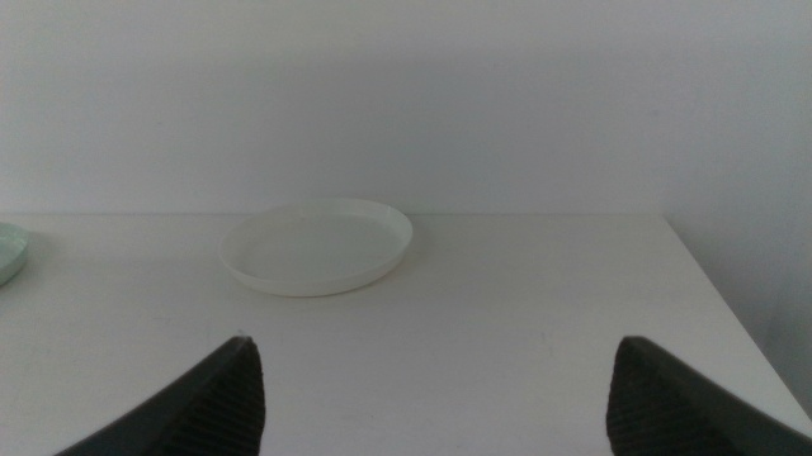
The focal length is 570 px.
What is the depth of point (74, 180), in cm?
66.6
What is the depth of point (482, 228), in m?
0.613
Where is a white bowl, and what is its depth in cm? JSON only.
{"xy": [317, 247], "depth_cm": 57.7}
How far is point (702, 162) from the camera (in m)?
0.598
